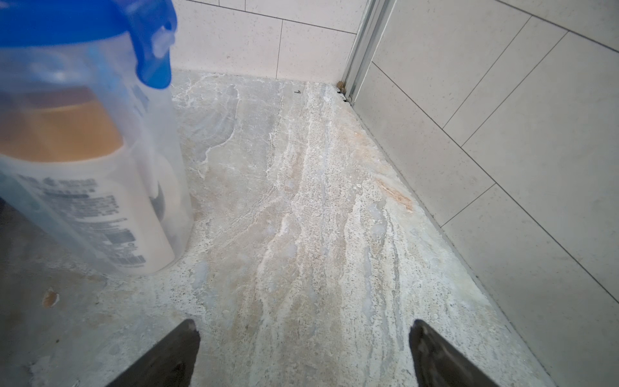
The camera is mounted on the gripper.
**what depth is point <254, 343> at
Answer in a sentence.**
From the viewpoint of this photo, point <254, 343> is 5.9 in away.

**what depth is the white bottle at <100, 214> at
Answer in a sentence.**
From the viewpoint of this photo, the white bottle at <100, 214> is 3.9 in away.

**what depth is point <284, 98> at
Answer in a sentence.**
From the viewpoint of this photo, point <284, 98> is 14.0 in away.

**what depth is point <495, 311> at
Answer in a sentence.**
From the viewpoint of this photo, point <495, 311> is 8.4 in away.

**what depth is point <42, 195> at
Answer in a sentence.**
From the viewpoint of this photo, point <42, 195> is 3.4 in away.

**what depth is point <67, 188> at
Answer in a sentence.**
From the viewpoint of this photo, point <67, 188> is 3.3 in away.

